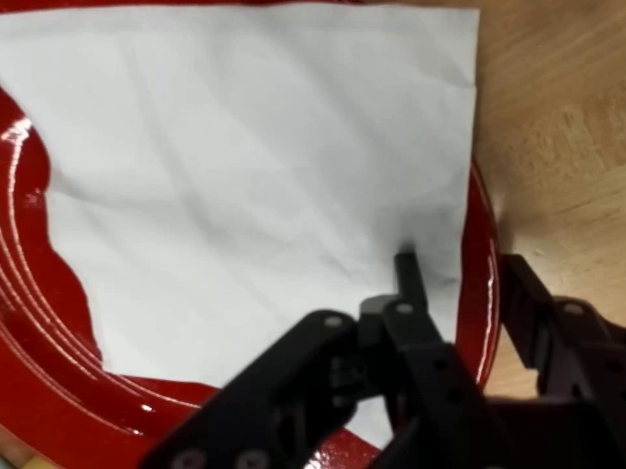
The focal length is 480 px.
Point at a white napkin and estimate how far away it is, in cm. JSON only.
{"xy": [254, 129], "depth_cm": 16.1}
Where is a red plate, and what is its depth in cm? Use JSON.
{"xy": [92, 415], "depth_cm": 21.2}
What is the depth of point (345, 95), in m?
0.151
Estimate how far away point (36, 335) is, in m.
0.203
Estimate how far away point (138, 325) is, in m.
0.200
